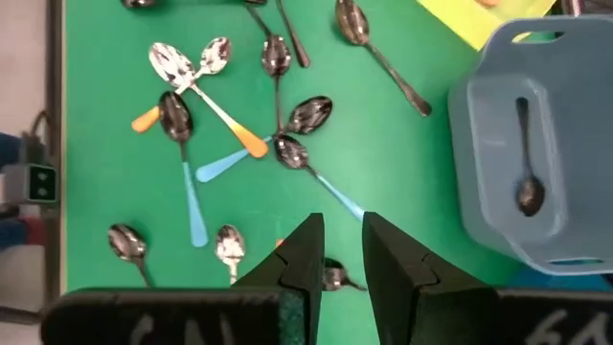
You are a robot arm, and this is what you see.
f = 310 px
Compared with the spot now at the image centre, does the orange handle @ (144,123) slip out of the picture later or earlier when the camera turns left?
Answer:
Later
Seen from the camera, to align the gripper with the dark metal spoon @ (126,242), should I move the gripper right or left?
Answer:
Left
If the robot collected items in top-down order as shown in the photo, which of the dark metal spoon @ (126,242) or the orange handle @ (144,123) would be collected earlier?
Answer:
The orange handle
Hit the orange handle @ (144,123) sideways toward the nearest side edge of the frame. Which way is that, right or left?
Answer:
Left
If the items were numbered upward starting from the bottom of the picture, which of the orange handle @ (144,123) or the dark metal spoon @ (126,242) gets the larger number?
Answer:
The orange handle
